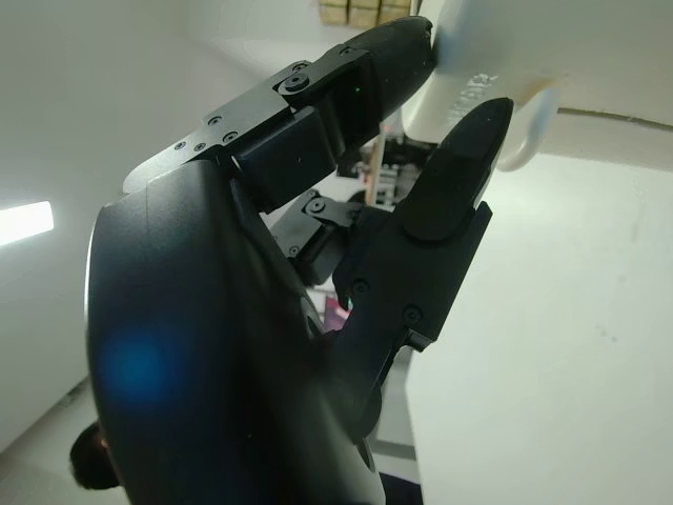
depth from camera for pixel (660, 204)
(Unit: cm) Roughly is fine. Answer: 19 cm
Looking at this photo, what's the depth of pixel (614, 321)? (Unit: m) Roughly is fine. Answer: 0.22 m
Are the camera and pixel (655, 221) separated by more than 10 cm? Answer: yes
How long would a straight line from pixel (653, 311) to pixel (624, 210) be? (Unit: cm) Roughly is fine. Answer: 7 cm
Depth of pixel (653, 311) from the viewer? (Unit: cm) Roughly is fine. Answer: 19 cm
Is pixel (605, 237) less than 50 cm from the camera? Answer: yes
